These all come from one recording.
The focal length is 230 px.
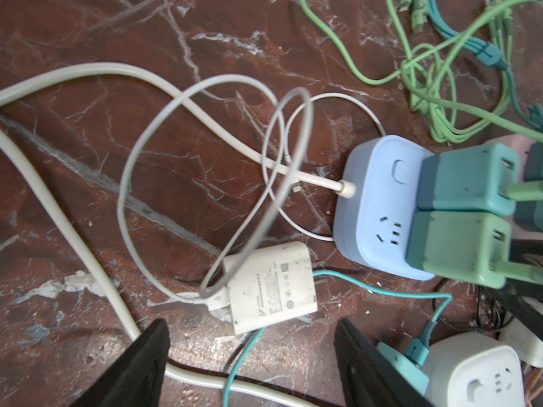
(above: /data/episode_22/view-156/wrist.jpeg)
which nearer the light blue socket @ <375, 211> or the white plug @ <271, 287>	white plug
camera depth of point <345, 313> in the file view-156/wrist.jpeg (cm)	20.6
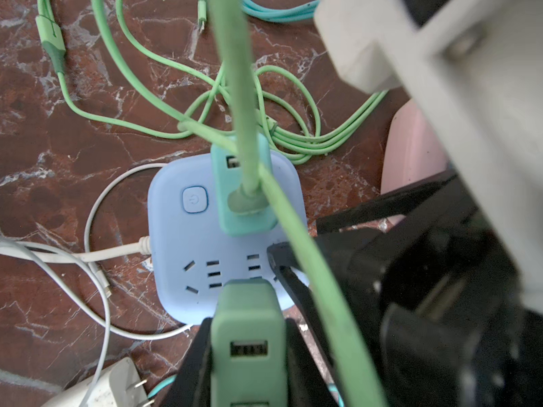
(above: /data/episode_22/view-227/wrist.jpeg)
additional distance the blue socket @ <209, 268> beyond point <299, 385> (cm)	7.2
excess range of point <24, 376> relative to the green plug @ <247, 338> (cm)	7.8
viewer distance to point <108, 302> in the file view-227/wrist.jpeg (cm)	16.1
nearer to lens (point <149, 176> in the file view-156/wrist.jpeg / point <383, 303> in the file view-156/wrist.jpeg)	point <149, 176> in the file view-156/wrist.jpeg
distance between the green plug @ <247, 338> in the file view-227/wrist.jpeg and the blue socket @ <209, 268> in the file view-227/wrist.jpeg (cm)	6.8
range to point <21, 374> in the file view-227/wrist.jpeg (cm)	15.3
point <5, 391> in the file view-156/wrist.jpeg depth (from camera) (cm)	11.9
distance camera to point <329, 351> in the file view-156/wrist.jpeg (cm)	19.9
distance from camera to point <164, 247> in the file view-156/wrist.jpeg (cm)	15.3
